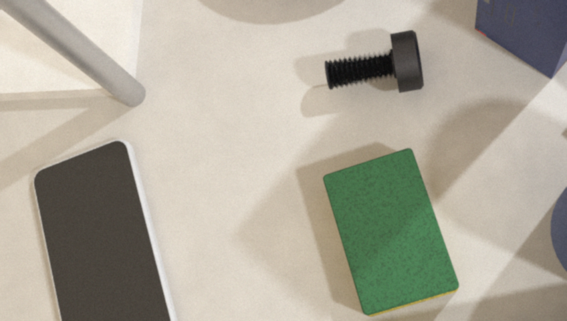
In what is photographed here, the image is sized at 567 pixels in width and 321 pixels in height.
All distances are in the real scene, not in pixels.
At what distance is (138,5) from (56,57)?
71 mm

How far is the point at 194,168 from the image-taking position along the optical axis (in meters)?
0.47

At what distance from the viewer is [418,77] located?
0.42m

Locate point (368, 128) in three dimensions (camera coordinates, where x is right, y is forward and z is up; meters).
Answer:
(0.056, 0.452, 0.021)

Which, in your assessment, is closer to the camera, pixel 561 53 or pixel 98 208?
pixel 561 53

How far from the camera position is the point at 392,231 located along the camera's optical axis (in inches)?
15.99

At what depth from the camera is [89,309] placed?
452 millimetres

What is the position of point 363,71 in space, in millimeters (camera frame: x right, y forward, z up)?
(51, 436, 57)

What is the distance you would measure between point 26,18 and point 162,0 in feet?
0.53

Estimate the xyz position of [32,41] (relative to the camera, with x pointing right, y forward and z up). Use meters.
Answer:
(-0.186, 0.509, 0.088)

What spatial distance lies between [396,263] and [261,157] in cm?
11.9

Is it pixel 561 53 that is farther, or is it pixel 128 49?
pixel 128 49

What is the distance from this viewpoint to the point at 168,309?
0.44 metres

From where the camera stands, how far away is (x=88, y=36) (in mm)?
499

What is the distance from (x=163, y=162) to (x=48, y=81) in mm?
106

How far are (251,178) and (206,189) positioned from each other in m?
0.03

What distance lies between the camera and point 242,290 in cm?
44.2

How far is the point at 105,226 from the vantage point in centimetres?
46.5

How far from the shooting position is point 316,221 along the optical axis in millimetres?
443

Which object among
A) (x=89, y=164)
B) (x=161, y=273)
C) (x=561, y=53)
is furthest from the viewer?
(x=89, y=164)

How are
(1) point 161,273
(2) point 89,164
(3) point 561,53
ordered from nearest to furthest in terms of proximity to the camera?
1. (3) point 561,53
2. (1) point 161,273
3. (2) point 89,164

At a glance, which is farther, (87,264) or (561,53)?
(87,264)

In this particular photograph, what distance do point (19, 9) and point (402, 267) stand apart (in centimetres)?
25.3
